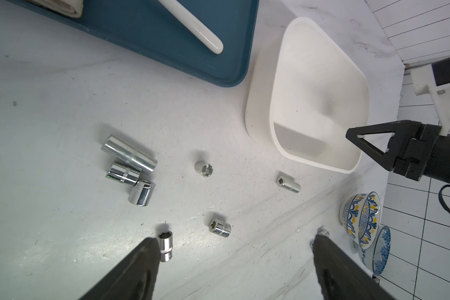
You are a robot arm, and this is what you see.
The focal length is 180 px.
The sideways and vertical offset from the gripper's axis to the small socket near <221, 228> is 0.4 inches to the left and 4.4 inches down.
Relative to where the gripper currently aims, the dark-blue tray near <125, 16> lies 3.8 inches to the left and 4.3 inches up.
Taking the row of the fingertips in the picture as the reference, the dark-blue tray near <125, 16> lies above it.
